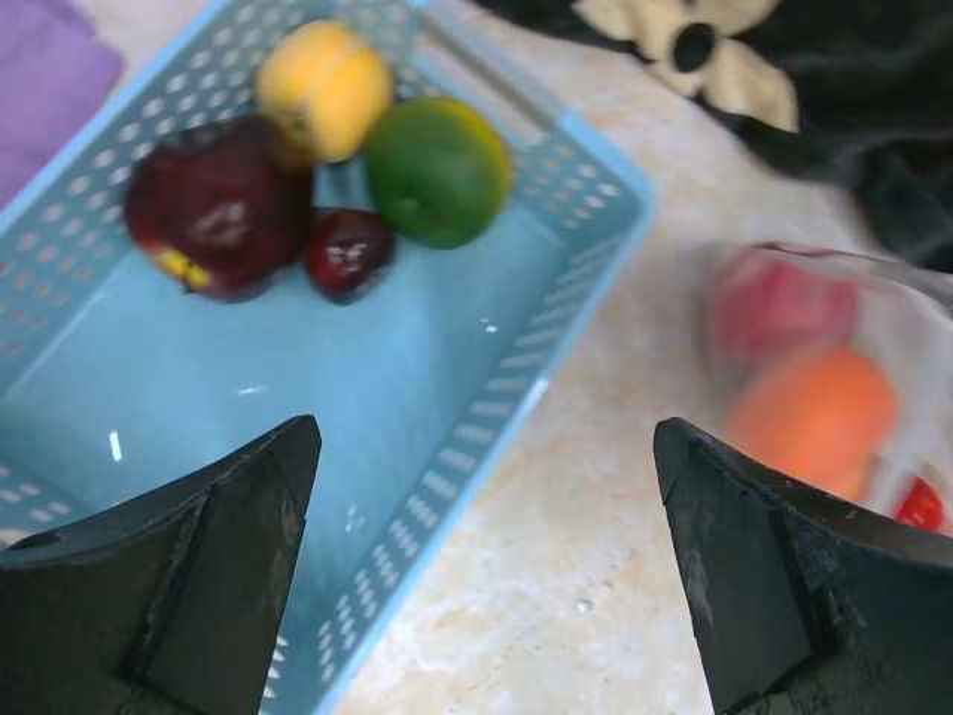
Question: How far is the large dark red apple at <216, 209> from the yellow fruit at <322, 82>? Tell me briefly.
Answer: 8.7 centimetres or so.

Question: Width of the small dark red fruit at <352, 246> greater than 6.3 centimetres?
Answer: No.

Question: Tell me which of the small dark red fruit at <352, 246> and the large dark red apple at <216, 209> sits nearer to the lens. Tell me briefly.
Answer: The large dark red apple, I think.

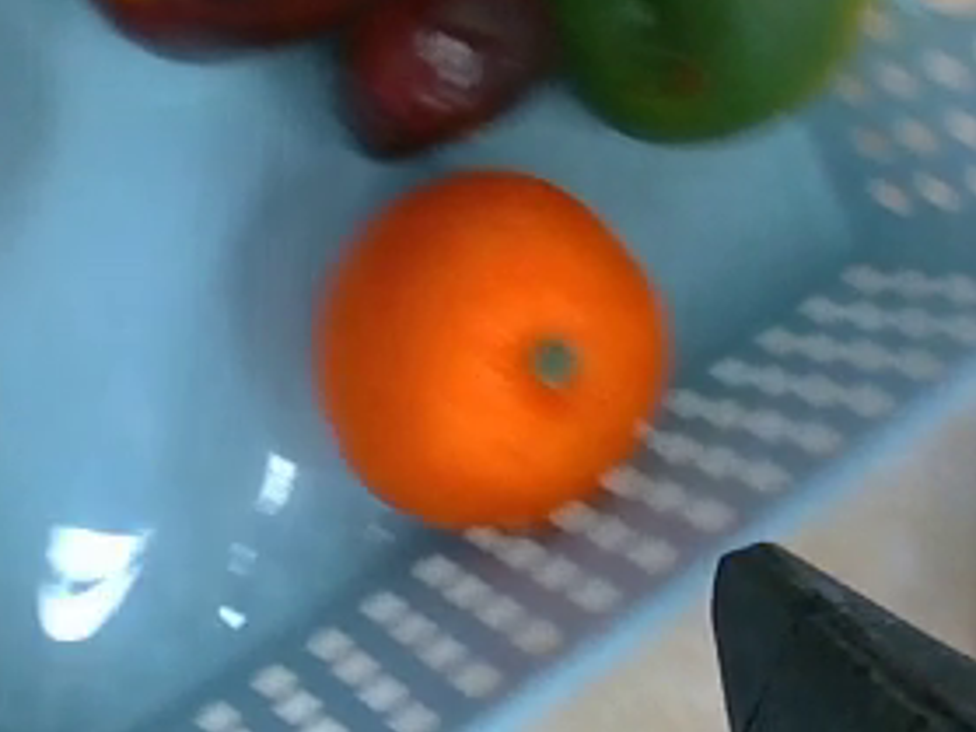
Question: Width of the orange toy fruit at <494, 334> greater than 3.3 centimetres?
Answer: Yes.

